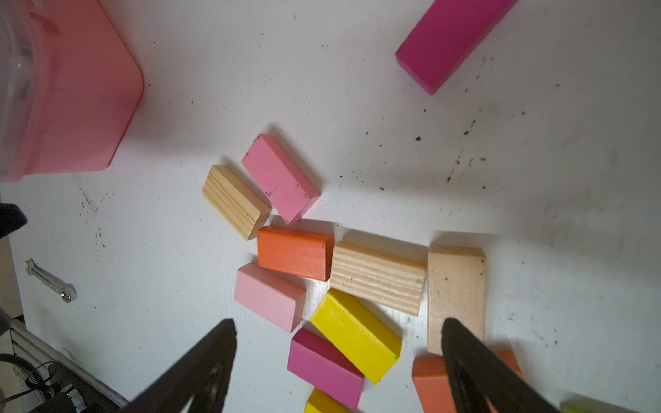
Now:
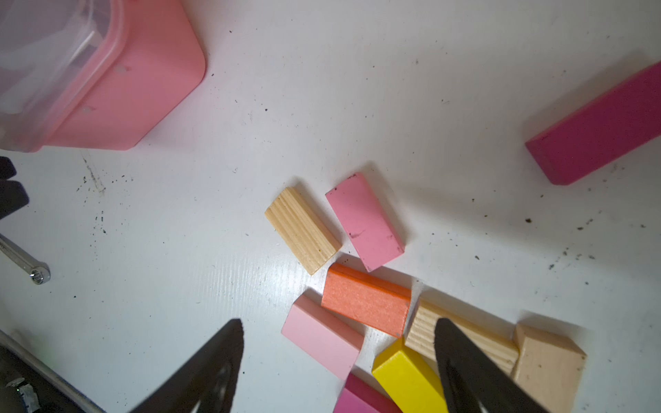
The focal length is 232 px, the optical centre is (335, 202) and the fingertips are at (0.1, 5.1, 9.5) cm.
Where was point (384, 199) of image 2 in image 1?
[295, 155]
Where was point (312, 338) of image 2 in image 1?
[257, 298]
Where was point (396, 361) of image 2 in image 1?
[326, 304]
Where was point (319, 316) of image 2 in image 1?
[262, 277]
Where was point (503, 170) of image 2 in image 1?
[386, 95]
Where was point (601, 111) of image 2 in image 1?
[446, 6]
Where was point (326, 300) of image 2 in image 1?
[261, 260]
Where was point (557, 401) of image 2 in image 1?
[470, 311]
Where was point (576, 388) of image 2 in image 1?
[486, 294]
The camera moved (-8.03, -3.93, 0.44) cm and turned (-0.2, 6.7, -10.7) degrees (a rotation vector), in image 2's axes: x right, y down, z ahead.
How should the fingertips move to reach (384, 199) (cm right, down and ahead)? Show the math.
In image 1: (295, 155)
Lens distortion: small
With the camera's turn undone = (295, 155) rotated by (0.2, -6.7, 10.7) degrees = (276, 144)
Disparity in x = 276 − 384 = -108 px
Pixels from centre = 276 − 335 = -59 px
Depth = (focal length × move right − pixels from centre × move ahead) ÷ disparity = (232 × (-8.03) − (-59) × 0.44) ÷ (-108) = (-1862.96 − (-25.96)) ÷ (-108) = -1837 ÷ (-108) = 17.0 cm
Right of the camera = (x − centre x) × depth ÷ focal length = (384 − 335) × 17.0 ÷ 232 = 3.6 cm
Down from the camera = (y − centre y) × depth ÷ focal length = (199 − 202) × 17.0 ÷ 232 = -0.2 cm
From the fingertips = (right, down, depth) − fingertips = (3.6, -0.2, 17.0) − (0.1, 5.1, 9.5) = (3.5, -5.3, 7.5) cm
If I closed now, would that point be between the fingertips? no
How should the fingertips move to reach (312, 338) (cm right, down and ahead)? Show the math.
In image 1: (257, 298)
Lens distortion: small
With the camera's turn undone = (257, 298) rotated by (0.2, -6.7, 10.7) degrees = (208, 283)
Disparity in x = 208 − 312 = -104 px
Pixels from centre = 208 − 335 = -127 px
Depth = (focal length × move right − pixels from centre × move ahead) ÷ disparity = (232 × (-8.03) − (-127) × 0.44) ÷ (-104) = (-1862.96 − (-55.88)) ÷ (-104) = -1807.08 ÷ (-104) = 17.4 cm
Right of the camera ≈ -1.7 cm
Down from the camera ≈ 9.6 cm
From the fingertips = (right, down, depth) − fingertips = (-1.7, 9.6, 17.4) − (0.1, 5.1, 9.5) = (-1.8, 4.5, 7.9) cm
If I closed now, would that point be between the fingertips? no
